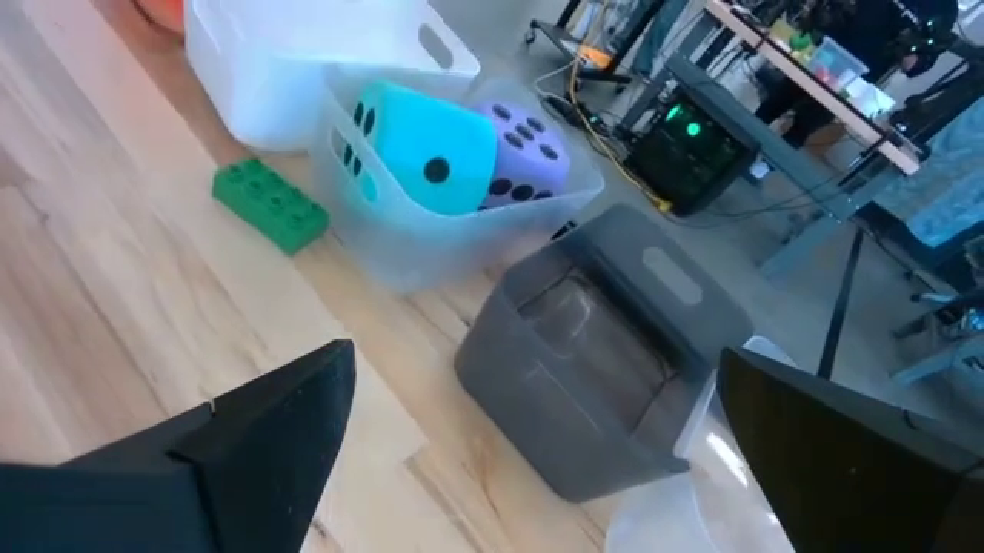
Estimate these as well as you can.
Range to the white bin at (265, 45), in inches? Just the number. 11.5
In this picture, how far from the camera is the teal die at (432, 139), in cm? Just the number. 29.7
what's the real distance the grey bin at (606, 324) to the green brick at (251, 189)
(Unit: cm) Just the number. 28.2
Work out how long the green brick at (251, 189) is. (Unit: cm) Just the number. 6.7
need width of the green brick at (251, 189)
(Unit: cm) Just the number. 3.5
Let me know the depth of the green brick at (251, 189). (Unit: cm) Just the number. 29.8
